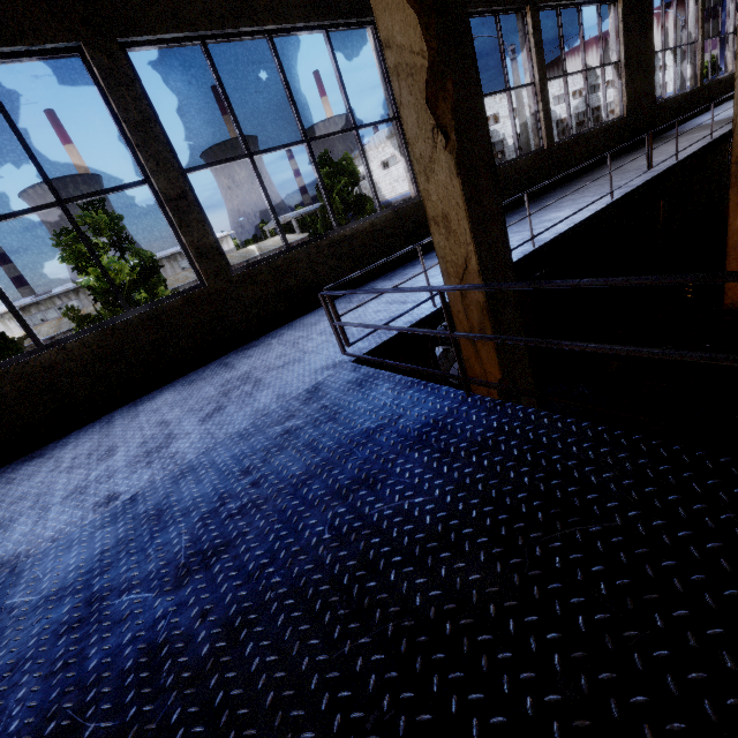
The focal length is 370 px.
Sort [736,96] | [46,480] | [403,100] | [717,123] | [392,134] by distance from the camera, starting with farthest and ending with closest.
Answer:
[392,134] → [717,123] → [736,96] → [46,480] → [403,100]

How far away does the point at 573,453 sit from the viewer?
59.5 inches

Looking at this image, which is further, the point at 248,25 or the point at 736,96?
the point at 736,96

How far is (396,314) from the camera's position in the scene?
13.4 feet

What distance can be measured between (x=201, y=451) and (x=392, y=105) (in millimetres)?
6238

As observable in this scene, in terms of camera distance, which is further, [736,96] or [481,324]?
[736,96]

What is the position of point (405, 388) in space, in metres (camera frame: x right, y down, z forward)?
(0.25, 0.13, 2.50)

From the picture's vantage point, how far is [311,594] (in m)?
1.34

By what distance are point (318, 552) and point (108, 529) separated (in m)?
1.50

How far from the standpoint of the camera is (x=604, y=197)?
5922 millimetres

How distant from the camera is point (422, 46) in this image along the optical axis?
265 cm

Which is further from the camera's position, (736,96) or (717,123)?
(717,123)

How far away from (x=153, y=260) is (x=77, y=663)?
68.1 ft

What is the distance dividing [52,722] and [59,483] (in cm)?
233

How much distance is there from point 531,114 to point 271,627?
10.5m

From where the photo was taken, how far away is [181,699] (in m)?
1.17

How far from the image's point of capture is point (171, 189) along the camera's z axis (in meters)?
4.43

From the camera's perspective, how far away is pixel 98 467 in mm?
3057

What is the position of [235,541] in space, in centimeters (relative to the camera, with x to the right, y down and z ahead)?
(-62, 80, 172)

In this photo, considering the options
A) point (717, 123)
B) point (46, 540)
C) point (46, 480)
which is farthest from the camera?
point (717, 123)

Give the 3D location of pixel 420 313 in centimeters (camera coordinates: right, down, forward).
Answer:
(53, -58, 384)

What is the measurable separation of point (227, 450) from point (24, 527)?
4.92 ft

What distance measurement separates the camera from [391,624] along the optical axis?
45.4 inches
